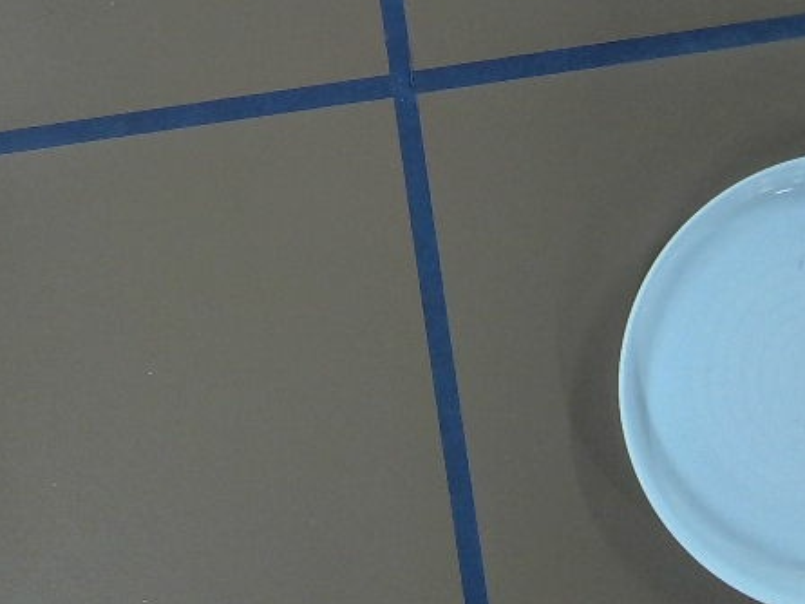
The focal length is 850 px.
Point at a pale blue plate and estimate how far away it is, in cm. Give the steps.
Position in the image: (784, 384)
Opposite edges: (764, 170), (764, 603)
Size in the image = 603 - 170 = 433 px
True size ~ 17.6 cm
Distance from the camera = focal length * true size / size in the image = 850 * 17.6 / 433 = 34.5 cm
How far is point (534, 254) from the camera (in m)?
0.363
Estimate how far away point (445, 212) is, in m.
0.365
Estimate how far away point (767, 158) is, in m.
0.358
